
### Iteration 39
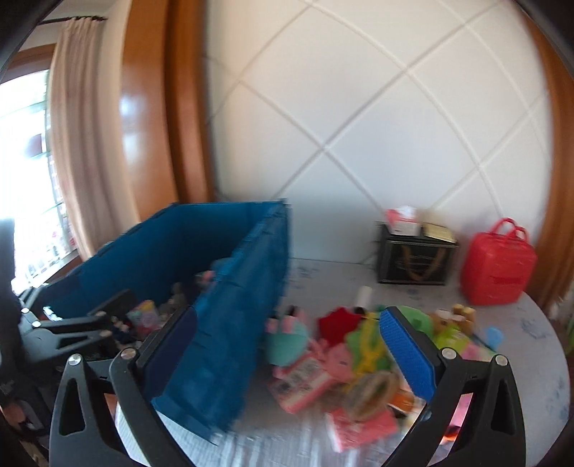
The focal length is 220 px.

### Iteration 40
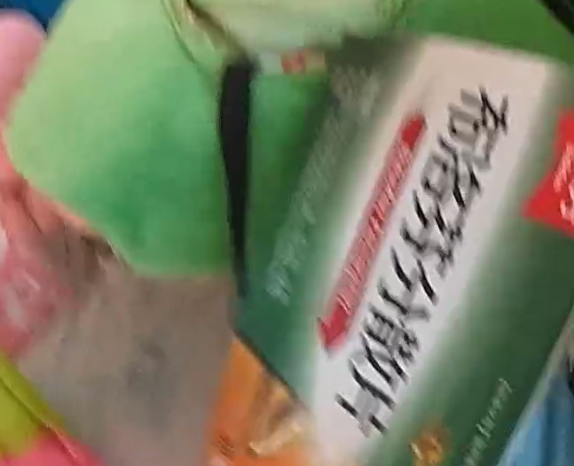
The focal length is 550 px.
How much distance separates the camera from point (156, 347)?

Approx. 8 in.

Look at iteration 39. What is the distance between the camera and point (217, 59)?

Approx. 22 in.

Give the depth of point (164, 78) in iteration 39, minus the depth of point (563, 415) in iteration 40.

15 in.

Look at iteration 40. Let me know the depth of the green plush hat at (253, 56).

Approx. 6 in.

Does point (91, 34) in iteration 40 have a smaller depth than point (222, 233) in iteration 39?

Yep.

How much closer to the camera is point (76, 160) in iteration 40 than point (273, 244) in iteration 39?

12 in.

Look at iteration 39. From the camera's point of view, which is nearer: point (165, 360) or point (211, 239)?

Point (165, 360).

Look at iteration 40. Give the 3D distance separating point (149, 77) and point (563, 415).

Approx. 6 in.

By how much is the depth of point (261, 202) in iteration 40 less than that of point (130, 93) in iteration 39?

15 in.

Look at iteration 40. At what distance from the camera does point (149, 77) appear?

Approx. 6 in.

